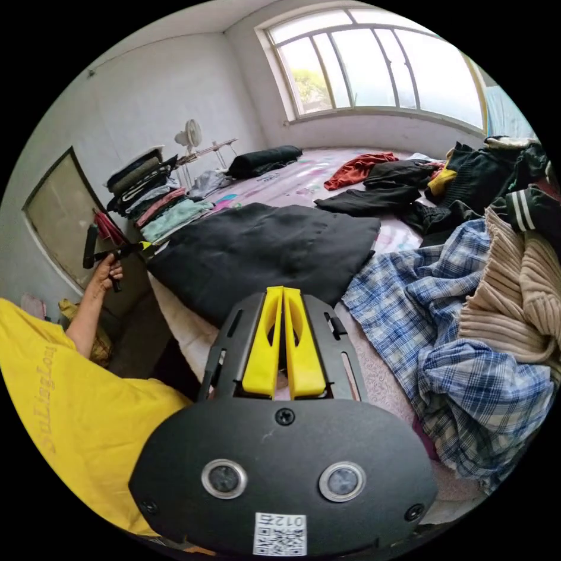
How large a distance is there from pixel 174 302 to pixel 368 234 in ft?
1.676

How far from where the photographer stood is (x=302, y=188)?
2.446 feet

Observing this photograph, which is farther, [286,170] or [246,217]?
[286,170]

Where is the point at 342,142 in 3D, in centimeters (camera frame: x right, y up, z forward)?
(82.6, 187.1, 173.5)

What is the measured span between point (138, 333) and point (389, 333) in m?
2.395

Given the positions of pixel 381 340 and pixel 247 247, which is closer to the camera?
pixel 381 340

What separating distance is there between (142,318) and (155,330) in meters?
0.470

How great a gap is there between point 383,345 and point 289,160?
1.662 metres

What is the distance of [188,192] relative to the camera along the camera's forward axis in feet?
4.559

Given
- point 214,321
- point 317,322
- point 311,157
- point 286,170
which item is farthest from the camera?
point 311,157

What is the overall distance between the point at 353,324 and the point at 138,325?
95.22 inches

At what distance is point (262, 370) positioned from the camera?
64 mm

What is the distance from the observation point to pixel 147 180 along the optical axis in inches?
30.35

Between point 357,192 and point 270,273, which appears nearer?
point 270,273

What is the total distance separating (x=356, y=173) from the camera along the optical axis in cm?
67.6

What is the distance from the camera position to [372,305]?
0.830 ft

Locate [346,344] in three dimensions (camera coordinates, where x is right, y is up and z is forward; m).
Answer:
(0.032, -0.031, 0.074)

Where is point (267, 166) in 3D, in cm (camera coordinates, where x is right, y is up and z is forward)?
(-10.9, 96.3, 123.2)

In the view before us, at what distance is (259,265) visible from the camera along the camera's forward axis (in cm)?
36.0

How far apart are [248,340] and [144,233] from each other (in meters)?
1.081

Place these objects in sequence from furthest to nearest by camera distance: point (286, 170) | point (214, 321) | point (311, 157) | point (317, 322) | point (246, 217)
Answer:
point (311, 157), point (286, 170), point (246, 217), point (214, 321), point (317, 322)

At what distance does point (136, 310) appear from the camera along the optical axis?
183.5 cm

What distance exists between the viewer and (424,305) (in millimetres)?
214
